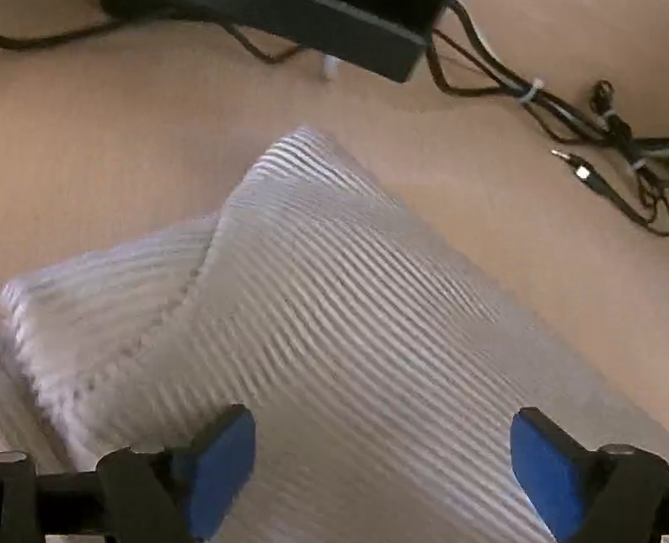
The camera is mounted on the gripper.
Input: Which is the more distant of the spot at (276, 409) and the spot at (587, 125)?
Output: the spot at (587, 125)
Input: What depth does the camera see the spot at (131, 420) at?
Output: about 13.6 cm
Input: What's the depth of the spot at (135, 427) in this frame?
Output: about 13.6 cm
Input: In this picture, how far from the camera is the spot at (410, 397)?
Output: about 15.9 cm
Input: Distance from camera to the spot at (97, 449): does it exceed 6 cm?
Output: yes
